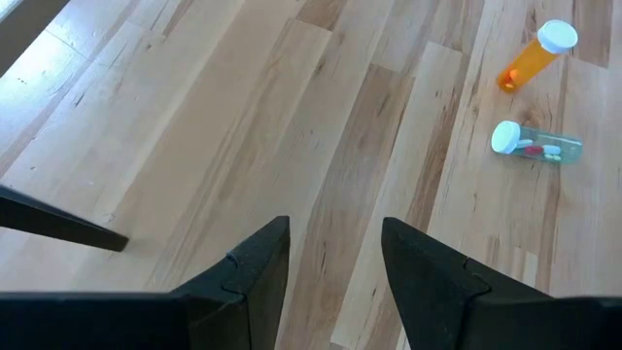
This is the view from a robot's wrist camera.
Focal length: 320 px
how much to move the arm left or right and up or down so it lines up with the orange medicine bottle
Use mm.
Right 170 mm; up 72 mm

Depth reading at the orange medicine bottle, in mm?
About 232 mm

